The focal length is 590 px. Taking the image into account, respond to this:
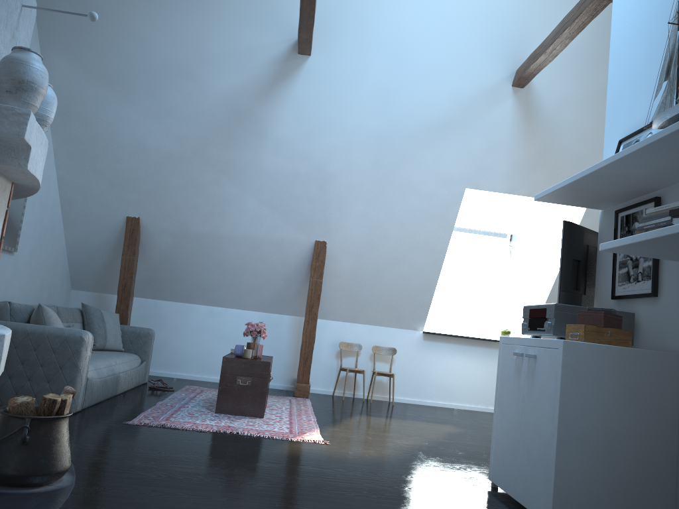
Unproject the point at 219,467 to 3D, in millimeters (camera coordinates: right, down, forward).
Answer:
(-676, 1198, 3305)

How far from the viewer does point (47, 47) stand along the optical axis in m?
5.82

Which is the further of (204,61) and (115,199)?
(115,199)

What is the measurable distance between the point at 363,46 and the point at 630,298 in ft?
11.8

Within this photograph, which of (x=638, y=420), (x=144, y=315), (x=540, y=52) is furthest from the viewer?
(x=144, y=315)

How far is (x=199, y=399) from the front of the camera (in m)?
5.84

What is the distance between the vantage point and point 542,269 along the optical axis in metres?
7.77

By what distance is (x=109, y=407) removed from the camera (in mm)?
4780

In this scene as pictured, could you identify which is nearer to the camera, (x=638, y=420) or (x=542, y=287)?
(x=638, y=420)

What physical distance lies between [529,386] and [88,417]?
310 cm

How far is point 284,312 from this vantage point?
7.66 m

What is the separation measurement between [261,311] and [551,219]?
3961 mm

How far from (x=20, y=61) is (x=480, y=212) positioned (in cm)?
618

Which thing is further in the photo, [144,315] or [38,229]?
[144,315]

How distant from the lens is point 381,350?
7634mm

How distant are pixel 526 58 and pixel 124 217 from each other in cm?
475

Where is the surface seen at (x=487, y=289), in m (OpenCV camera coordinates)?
(6.14, 1.47, 24.35)

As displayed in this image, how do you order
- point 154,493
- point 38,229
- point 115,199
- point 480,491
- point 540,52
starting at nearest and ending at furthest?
1. point 154,493
2. point 480,491
3. point 540,52
4. point 38,229
5. point 115,199

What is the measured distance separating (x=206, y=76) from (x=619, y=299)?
441 centimetres

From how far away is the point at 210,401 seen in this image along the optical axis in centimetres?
580

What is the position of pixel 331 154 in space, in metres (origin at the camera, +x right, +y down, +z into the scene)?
(-0.08, -1.10, 6.42)

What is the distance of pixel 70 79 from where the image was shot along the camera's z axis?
5.99 metres

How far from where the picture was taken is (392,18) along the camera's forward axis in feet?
18.5
